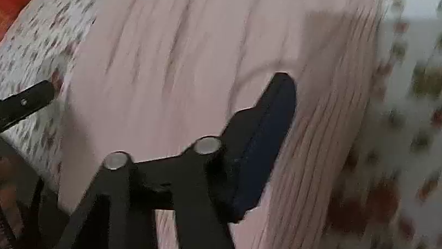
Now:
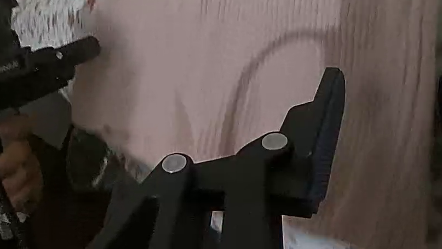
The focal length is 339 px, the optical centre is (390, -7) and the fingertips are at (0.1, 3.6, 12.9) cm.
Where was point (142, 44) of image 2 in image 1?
[108, 138]
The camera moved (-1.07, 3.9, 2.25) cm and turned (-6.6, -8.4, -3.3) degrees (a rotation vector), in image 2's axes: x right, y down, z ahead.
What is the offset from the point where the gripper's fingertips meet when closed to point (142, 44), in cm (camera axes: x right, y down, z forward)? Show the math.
Match in image 1: (108, 138)
Lens distortion: too large to triangulate
Estimated depth ≈ 18.2 cm
Right of the camera ≈ -16.9 cm
Down from the camera ≈ 3.5 cm
From the fingertips = (right, down, depth) − fingertips = (-16.9, 3.5, 18.2) − (0.1, 3.6, 12.9) = (-17.0, -0.1, 5.3) cm
Would closing now pinch that exact spot? no
